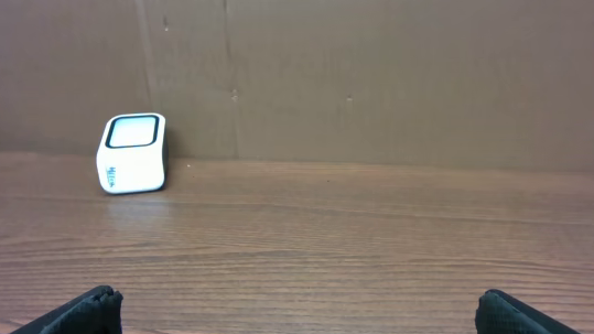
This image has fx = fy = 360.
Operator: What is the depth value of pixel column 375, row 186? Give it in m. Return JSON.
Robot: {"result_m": 0.549}
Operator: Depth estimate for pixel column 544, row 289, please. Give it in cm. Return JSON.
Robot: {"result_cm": 34.6}
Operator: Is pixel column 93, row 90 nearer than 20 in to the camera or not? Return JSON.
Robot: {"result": false}
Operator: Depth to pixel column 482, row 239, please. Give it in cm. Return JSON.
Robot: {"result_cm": 42.1}
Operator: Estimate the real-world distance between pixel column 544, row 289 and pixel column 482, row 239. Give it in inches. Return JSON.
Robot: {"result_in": 3.4}
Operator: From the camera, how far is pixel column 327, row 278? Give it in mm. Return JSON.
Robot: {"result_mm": 367}
